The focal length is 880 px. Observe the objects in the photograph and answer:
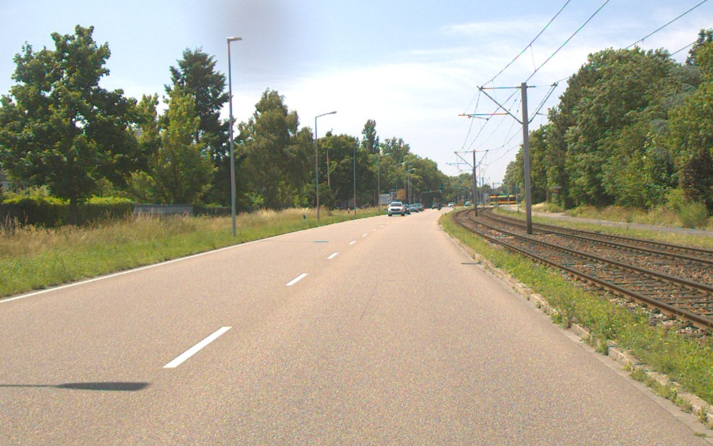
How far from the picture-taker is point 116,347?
10.0 meters

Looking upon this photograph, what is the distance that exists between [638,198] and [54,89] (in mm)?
40933

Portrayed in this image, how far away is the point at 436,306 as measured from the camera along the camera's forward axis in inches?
554

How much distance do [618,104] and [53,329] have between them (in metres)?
71.9

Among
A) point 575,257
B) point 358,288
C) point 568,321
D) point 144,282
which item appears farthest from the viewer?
point 575,257

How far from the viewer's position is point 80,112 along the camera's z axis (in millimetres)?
41770

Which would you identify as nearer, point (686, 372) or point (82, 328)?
point (686, 372)

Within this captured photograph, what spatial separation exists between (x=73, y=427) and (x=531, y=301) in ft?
32.5

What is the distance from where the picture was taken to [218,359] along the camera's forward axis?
356 inches

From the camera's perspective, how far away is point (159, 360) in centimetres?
900

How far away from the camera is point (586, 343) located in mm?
10127

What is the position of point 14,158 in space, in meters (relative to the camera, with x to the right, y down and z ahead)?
(-15.24, -2.76, 40.21)

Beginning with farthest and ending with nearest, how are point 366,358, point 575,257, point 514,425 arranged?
point 575,257 → point 366,358 → point 514,425

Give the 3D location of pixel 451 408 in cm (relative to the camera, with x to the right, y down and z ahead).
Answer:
(75, 138, 689)

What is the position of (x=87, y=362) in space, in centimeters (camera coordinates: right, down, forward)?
(-266, 132, 896)

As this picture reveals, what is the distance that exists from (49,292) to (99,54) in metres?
28.9

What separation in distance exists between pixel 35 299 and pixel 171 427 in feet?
33.4

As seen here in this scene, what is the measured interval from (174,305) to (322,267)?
9099 millimetres

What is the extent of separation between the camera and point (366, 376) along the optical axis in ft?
26.8

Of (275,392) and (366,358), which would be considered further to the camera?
(366,358)

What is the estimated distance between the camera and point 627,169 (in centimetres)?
6455

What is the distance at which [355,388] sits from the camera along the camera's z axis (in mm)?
7611

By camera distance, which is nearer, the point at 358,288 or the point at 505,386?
the point at 505,386
